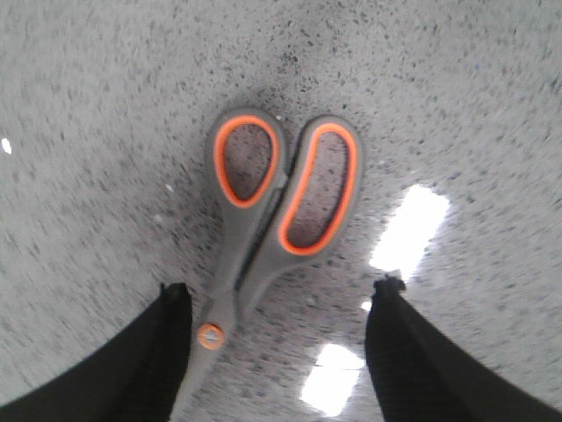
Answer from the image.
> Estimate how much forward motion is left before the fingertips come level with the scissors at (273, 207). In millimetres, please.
Approx. 99 mm
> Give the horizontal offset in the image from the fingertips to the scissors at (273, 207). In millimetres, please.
2 mm left
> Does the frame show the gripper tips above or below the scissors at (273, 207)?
Below
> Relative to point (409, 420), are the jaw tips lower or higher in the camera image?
Higher
